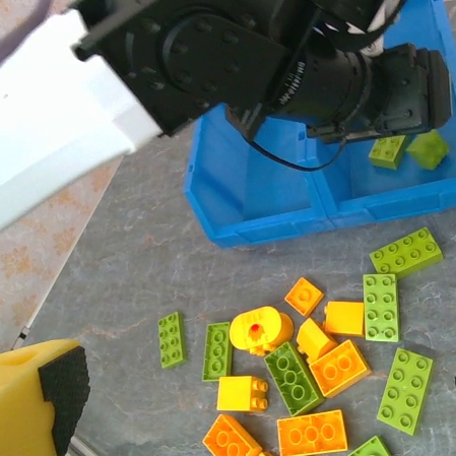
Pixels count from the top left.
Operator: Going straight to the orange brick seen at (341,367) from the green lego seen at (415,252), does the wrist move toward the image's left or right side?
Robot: left
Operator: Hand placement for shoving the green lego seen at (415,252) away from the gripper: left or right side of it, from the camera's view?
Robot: left
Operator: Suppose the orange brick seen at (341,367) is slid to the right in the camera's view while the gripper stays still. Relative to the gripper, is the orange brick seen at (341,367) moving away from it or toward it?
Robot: away from it
